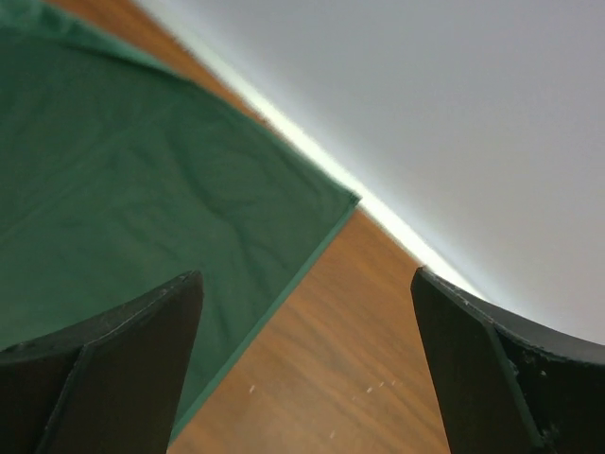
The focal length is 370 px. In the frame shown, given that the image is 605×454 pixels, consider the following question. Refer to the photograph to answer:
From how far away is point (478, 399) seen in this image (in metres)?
0.091

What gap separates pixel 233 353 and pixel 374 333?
145 millimetres

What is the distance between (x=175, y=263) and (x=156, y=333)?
27.2 centimetres

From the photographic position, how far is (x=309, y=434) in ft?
1.127

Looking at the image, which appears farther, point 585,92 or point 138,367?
point 585,92

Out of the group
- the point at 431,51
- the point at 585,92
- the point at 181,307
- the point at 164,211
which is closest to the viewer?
the point at 181,307

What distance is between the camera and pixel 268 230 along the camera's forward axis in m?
0.396

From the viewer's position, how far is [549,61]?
243 millimetres

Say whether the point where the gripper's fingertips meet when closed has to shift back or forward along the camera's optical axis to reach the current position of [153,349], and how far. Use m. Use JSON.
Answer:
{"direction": "back", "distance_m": 0.047}

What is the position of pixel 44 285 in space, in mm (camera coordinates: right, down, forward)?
(-238, 47, 329)

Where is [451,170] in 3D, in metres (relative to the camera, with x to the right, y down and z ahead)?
(0.137, -0.060, 0.359)

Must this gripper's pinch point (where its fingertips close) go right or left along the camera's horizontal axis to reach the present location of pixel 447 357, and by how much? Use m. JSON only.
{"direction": "right", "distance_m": 0.043}

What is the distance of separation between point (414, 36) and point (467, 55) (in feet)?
0.147

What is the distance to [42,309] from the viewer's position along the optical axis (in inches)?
12.70

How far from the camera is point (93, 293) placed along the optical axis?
336 mm

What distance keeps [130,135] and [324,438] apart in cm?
36.2

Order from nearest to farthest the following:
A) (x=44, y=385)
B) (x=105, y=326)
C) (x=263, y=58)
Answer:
(x=44, y=385)
(x=105, y=326)
(x=263, y=58)

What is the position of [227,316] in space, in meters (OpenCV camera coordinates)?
(-0.080, 0.080, 0.359)

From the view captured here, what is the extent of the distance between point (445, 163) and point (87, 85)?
1.267 feet

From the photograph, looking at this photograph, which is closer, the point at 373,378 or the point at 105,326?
the point at 105,326

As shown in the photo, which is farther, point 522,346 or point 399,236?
point 399,236

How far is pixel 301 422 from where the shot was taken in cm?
34.5

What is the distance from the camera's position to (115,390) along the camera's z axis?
8.3 centimetres

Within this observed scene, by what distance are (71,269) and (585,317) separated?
50.3cm

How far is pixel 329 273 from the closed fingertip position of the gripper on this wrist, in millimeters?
250

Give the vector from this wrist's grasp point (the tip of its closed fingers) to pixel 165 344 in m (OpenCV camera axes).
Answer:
(-0.042, 0.015, -0.039)

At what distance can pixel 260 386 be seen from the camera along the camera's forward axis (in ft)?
1.138
